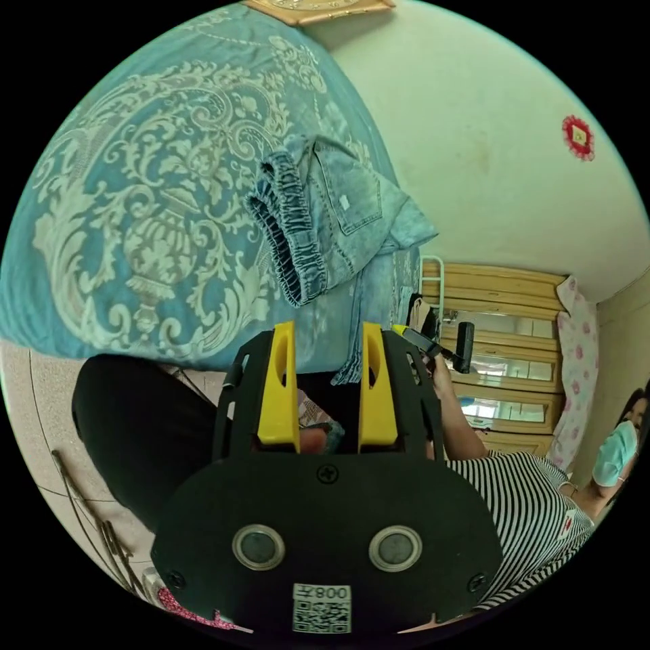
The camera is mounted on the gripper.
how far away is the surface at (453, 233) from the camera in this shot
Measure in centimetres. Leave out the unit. 122.5
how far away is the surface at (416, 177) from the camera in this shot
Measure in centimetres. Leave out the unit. 83.1
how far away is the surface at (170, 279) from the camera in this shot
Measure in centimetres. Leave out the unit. 13.8
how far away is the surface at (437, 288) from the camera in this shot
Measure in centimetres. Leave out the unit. 160.0
